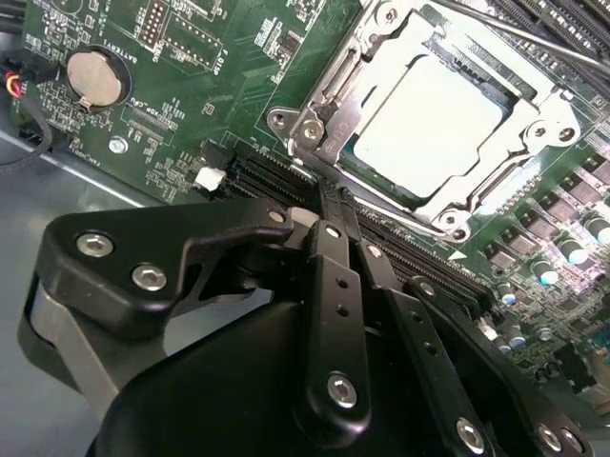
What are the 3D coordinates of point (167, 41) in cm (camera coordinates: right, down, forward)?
(-4.9, -6.7, 13.5)

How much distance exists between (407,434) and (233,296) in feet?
0.188

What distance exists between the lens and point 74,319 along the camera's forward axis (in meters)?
0.066

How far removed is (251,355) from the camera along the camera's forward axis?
7.0cm

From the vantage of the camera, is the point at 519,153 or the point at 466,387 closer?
the point at 466,387

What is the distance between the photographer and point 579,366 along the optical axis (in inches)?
7.54

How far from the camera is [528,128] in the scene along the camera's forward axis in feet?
0.446

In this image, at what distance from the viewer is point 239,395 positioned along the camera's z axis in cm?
6.2

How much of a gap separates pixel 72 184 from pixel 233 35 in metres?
0.091

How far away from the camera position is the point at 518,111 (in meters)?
0.132

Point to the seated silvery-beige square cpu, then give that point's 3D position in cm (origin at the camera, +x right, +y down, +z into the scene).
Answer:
(429, 120), at (4.5, -3.8, 13.5)

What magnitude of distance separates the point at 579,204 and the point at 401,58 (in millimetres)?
98

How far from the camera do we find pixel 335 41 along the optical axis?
13.1 centimetres

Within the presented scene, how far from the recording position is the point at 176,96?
0.478 feet

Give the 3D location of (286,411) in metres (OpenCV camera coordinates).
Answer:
(-0.003, 0.031, 0.062)

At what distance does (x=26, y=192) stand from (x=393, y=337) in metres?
0.155

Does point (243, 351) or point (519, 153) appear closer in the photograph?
point (243, 351)

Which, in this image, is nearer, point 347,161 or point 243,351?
point 243,351
